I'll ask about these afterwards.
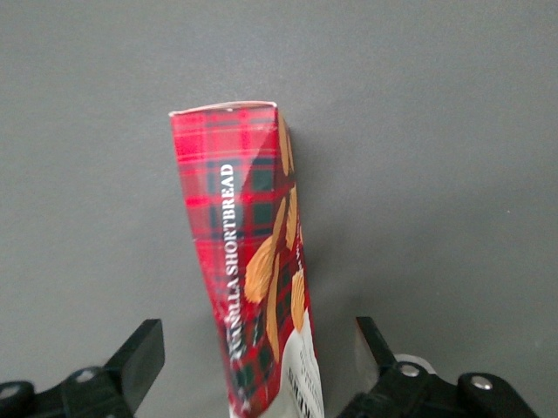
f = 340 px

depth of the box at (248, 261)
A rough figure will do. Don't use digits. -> thirteen centimetres
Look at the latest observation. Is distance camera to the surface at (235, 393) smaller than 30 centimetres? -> yep
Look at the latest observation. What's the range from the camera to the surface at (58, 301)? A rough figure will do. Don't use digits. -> twenty-five centimetres
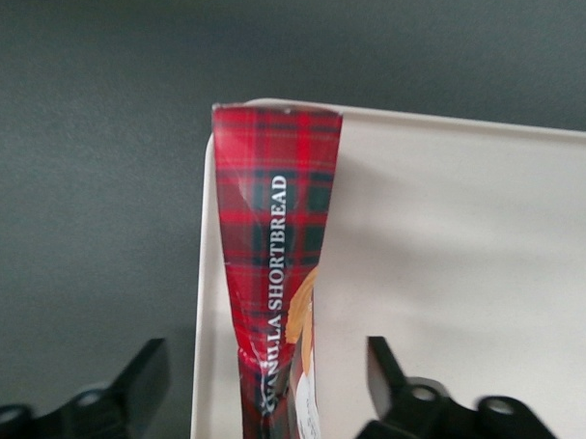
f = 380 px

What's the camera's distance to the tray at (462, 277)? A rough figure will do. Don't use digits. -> twenty-four centimetres
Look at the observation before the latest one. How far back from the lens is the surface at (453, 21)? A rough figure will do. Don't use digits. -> twenty-two centimetres
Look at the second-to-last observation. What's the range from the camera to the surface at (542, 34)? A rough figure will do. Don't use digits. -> twenty-two centimetres
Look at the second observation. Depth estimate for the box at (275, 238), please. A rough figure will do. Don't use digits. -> ten centimetres
